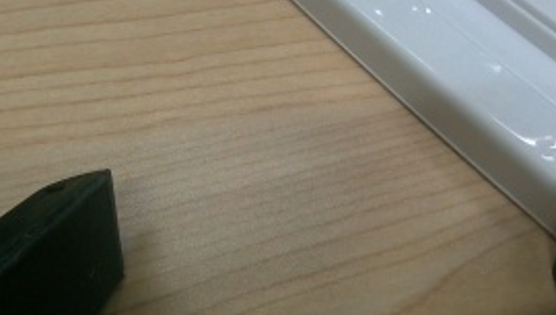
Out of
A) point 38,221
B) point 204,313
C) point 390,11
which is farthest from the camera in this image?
point 390,11

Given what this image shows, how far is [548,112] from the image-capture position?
0.348ft

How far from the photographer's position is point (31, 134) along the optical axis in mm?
116

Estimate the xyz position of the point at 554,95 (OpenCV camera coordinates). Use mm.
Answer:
(70, -16, 110)

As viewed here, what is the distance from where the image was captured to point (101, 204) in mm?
80

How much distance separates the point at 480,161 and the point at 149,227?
0.266 feet

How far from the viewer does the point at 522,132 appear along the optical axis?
102 mm

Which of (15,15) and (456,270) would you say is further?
(15,15)

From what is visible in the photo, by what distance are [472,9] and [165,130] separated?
91mm

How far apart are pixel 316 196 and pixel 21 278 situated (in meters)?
0.06

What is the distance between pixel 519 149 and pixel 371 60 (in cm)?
4.4

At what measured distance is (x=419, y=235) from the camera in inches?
4.02

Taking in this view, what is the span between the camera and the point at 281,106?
0.12m

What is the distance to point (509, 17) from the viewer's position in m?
0.12

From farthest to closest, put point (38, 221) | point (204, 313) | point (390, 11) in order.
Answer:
1. point (390, 11)
2. point (204, 313)
3. point (38, 221)

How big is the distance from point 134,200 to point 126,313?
0.03 metres

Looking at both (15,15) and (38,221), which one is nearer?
(38,221)

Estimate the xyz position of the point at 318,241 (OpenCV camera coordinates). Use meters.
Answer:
(0.009, 0.019, 0.102)

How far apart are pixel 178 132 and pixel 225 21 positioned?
0.124 feet

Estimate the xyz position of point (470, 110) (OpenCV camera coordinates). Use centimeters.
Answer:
(4.6, -1.1, 10.6)

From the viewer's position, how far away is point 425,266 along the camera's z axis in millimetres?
99

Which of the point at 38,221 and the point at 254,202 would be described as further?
the point at 254,202

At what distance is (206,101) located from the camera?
119 mm
